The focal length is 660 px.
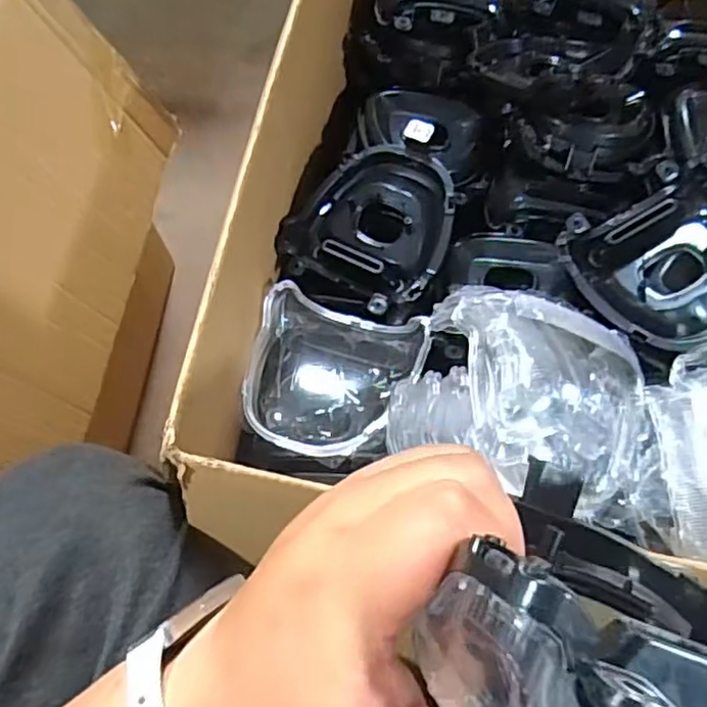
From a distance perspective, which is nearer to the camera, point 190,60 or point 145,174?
point 145,174

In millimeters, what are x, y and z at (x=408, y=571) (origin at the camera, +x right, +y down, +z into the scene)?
(13, 51, 154)

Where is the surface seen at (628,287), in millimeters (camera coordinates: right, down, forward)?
(216, -52, 522)

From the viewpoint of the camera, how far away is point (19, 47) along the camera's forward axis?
524 millimetres

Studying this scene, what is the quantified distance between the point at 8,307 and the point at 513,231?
415 millimetres

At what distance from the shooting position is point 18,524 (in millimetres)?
362

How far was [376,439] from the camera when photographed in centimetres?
48.4

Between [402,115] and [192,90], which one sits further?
[192,90]

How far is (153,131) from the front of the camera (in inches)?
26.16

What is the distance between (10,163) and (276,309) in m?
0.230

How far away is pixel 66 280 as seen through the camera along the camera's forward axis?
0.565 metres

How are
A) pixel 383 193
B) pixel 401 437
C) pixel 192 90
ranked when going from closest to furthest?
pixel 401 437
pixel 383 193
pixel 192 90

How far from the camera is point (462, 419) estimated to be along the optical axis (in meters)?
0.399

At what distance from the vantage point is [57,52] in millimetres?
562

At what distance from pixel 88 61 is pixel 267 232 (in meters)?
0.246

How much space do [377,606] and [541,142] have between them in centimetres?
49.4

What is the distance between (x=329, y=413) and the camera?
20.56 inches

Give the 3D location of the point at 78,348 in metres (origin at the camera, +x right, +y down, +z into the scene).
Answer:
(-0.237, -0.004, 0.573)

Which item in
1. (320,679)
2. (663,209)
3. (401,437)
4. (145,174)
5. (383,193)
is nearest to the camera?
(320,679)

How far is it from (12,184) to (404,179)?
0.309 meters

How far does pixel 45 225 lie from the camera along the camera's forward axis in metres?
0.543

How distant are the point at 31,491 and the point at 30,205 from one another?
0.846 feet

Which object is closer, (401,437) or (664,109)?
(401,437)
